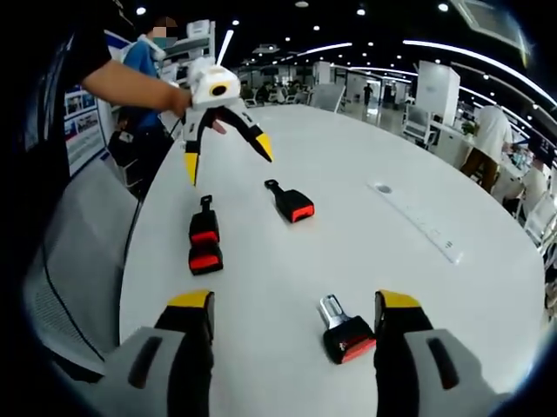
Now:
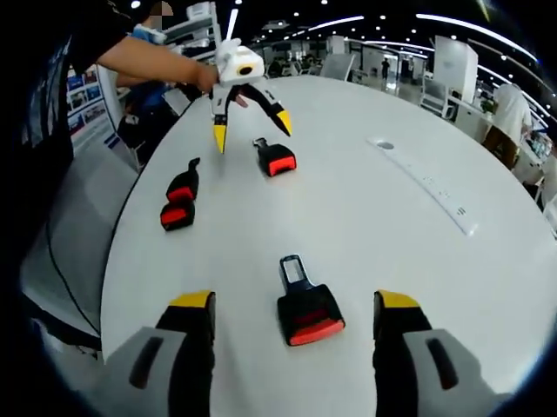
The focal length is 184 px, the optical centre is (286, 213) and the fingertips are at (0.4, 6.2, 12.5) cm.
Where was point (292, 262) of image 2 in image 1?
[329, 300]
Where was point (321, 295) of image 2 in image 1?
[358, 324]
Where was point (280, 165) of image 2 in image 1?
[302, 213]
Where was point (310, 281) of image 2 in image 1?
[346, 314]
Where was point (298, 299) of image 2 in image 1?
[341, 328]
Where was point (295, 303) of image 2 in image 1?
[340, 332]
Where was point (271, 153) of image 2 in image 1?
[289, 199]
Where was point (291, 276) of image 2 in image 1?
[330, 311]
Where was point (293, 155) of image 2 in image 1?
[312, 204]
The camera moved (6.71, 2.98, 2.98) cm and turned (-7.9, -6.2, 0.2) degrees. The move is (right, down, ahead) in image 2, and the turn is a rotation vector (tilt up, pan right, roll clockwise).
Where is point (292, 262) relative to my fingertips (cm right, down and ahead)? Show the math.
Same point in image 1: (329, 300)
Lens distortion: too large to triangulate
Depth by eye ≈ 17.9 cm
Right of the camera ≈ 0.7 cm
Down from the camera ≈ 5.0 cm
From the fingertips = (right, down, depth) - fingertips = (0.7, 5.0, 17.9) - (0.4, 6.2, 12.5) = (0.3, -1.2, 5.4) cm
Would closing now pinch that exact spot? no
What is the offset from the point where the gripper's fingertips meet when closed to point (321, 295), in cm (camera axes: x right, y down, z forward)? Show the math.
Same point in image 1: (358, 324)
Lens distortion: too large to triangulate
Depth by eye ≈ 13.6 cm
Right of the camera ≈ 2.9 cm
Down from the camera ≈ 6.7 cm
From the fingertips = (right, down, depth) - fingertips = (2.9, 6.7, 13.6) - (0.4, 6.2, 12.5) = (2.5, 0.5, 1.1) cm
Would closing now pinch that exact spot? maybe
